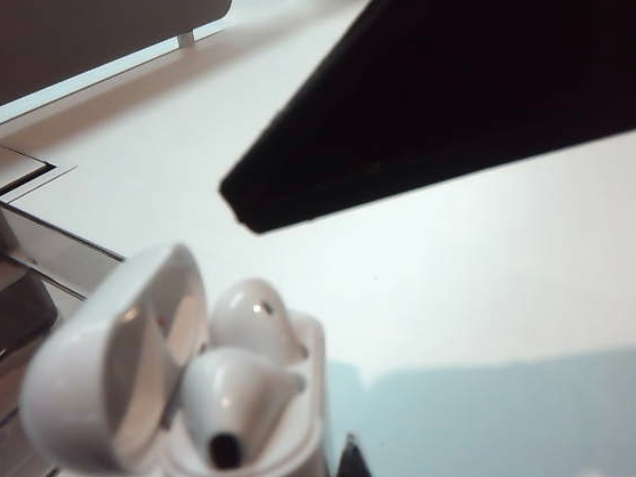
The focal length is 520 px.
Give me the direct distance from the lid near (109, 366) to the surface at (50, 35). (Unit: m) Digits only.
0.618
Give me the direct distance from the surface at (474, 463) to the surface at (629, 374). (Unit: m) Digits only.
0.106
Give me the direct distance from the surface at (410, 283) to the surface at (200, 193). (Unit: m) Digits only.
0.204
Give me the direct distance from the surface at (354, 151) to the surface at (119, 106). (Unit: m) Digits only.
0.582
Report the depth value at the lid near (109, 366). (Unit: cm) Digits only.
6.2
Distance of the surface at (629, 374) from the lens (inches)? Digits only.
10.9
